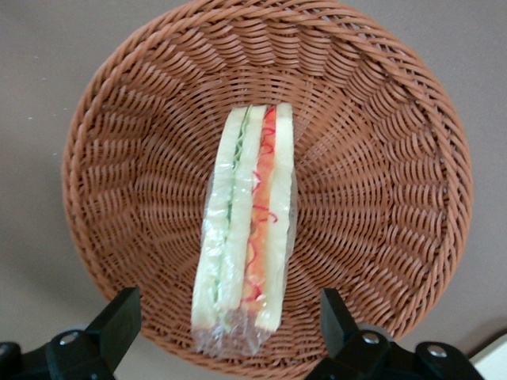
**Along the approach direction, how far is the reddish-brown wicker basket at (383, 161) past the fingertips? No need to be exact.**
4 inches.

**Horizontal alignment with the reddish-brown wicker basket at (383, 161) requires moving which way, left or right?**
Right.

